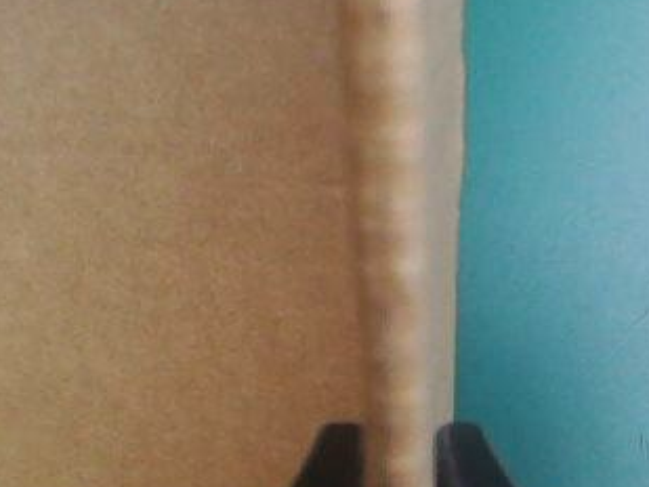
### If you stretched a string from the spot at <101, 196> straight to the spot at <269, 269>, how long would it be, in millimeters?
~31 millimeters

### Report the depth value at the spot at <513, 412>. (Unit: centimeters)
36.9 centimeters or so.

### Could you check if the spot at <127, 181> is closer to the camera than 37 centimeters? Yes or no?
yes

